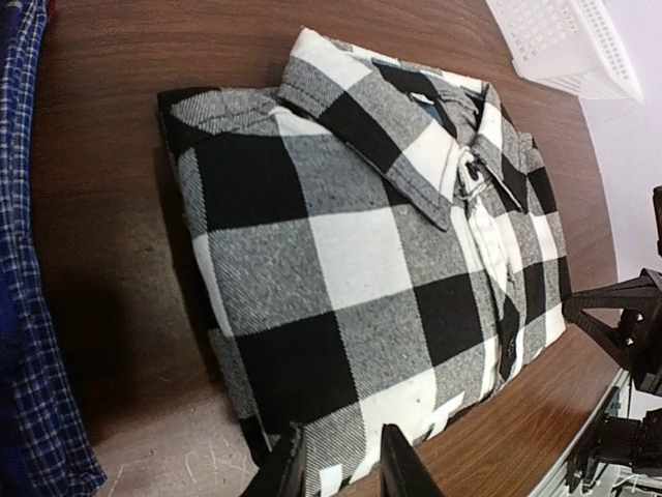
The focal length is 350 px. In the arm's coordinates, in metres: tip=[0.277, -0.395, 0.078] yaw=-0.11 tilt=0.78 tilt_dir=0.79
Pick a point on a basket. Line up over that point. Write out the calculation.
Basket: at (564, 41)
Spot straight below the gripper: (311, 421)
Offset right in the picture ≈ 0.235 m
Offset up in the picture ≈ 0.281 m
Picture right, in the arm's axes = (cos(yaw), sin(yaw)) = (cos(-0.11), sin(-0.11)) = (0.994, -0.110)
Picture up, in the arm's axes = (-sin(yaw), cos(yaw)) = (0.110, 0.994)
Move = offset right × picture right + offset up × picture up = 0.235 × (0.994, -0.110) + 0.281 × (0.110, 0.994) = (0.265, 0.253) m
Target = tip + move = (0.277, -0.395) + (0.265, 0.253) = (0.542, -0.142) m
Length of the move = √(0.265² + 0.253²) = 0.366 m
Already lined up (within 0.02 m)? 0.366 ≥ 0.02, so no
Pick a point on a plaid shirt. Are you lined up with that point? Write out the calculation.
Plaid shirt: at (370, 207)
Spot straight below the gripper: (311, 421)
Offset right in the picture ≈ 0.026 m
Offset up in the picture ≈ 0.080 m
Picture right, in the arm's axes = (cos(yaw), sin(yaw)) = (cos(-0.11), sin(-0.11)) = (0.994, -0.110)
Picture up, in the arm's axes = (-sin(yaw), cos(yaw)) = (0.110, 0.994)
Move = offset right × picture right + offset up × picture up = 0.026 × (0.994, -0.110) + 0.080 × (0.110, 0.994) = (0.035, 0.077) m
Target = tip + move = (0.277, -0.395) + (0.035, 0.077) = (0.312, -0.318) m
Length of the move = √(0.035² + 0.077²) = 0.085 m
Lined up (within 0.02 m)? 0.085 ≥ 0.02, so no
